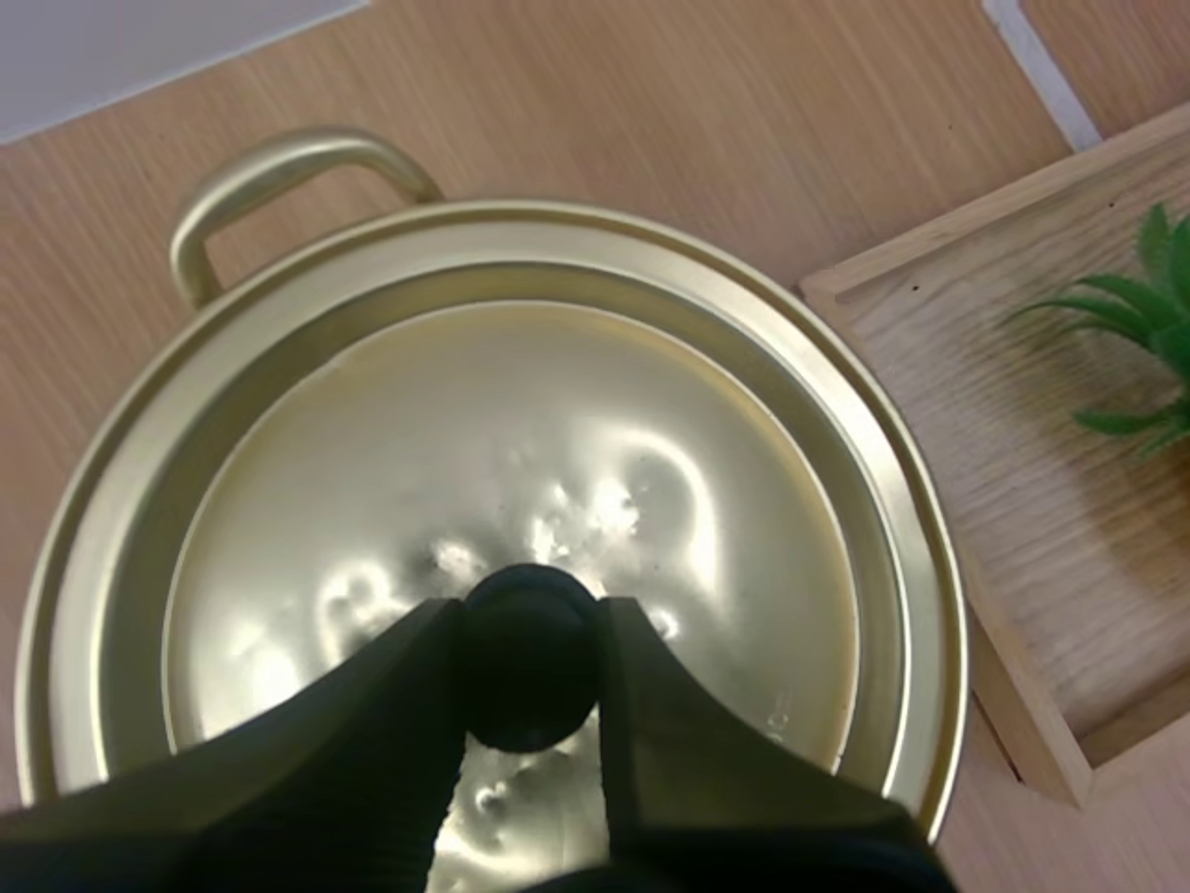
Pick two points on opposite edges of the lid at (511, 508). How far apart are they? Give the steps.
Actual size ~ 16.4 cm
Endpoints: (71, 491), (941, 525)
Size in pixels = sqrt((941 - 71)**2 + (525 - 491)**2) = 871 px
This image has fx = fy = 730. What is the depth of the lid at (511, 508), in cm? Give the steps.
Depth = focal length * actual size / size in pixels = 730 * 16.4 / 871 = 13.7 cm
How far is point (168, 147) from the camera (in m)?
0.222
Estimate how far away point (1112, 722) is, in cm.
20.6
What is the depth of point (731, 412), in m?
0.146
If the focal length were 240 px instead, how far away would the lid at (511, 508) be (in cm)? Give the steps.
Depth = focal length * actual size / size in pixels = 240 * 16.4 / 871 = 4.5 cm
